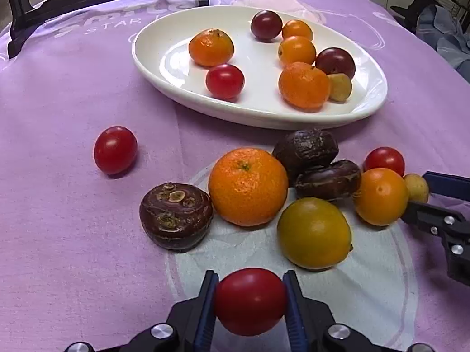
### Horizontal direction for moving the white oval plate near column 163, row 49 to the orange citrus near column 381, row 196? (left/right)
Right.

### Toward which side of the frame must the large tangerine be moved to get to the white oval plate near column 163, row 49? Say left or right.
Left.

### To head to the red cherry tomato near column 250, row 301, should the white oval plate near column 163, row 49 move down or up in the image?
Down.

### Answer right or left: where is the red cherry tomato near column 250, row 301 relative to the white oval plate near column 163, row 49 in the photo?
Right.

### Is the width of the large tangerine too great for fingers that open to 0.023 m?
Yes.

